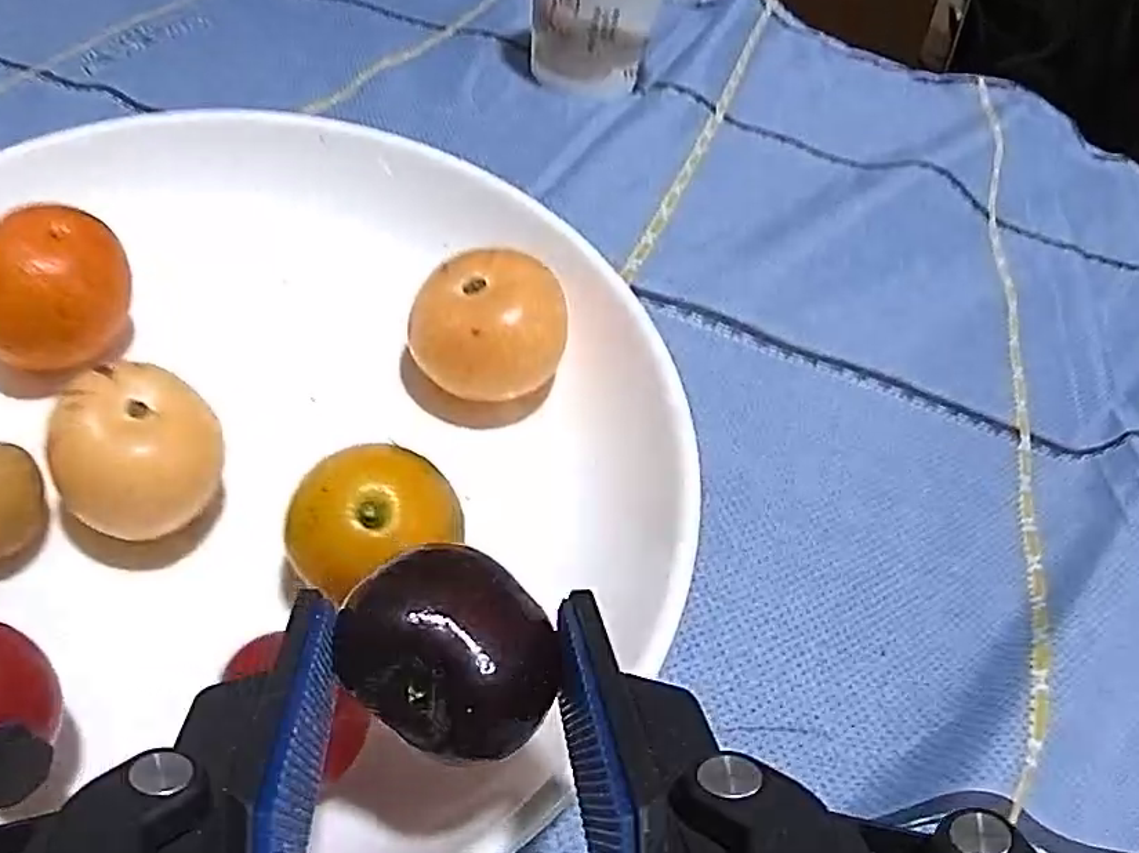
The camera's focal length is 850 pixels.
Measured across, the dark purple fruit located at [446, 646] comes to 3 cm.
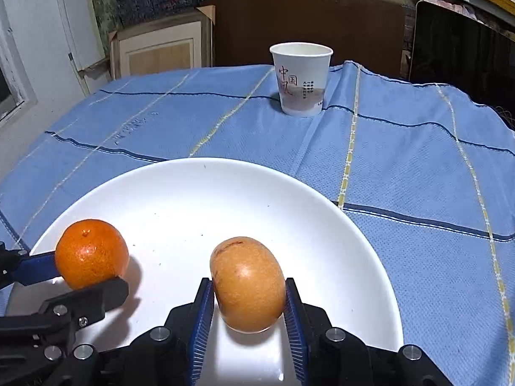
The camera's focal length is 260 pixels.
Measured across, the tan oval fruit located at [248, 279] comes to 3 cm.
